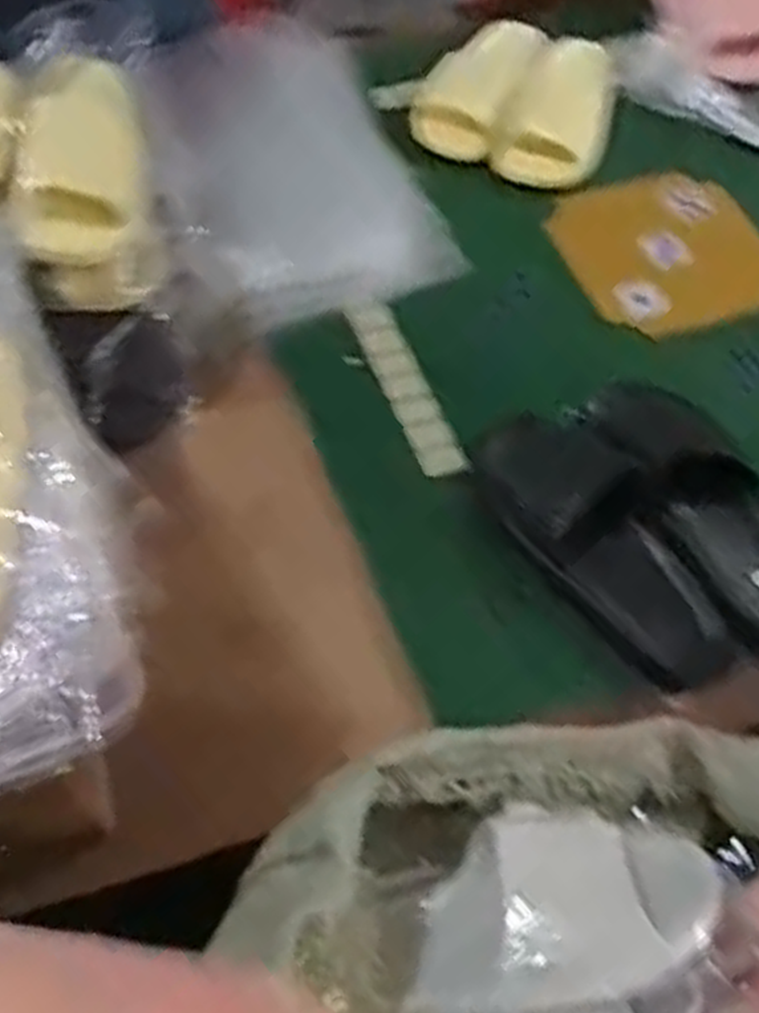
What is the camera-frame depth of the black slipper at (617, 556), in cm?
88.7
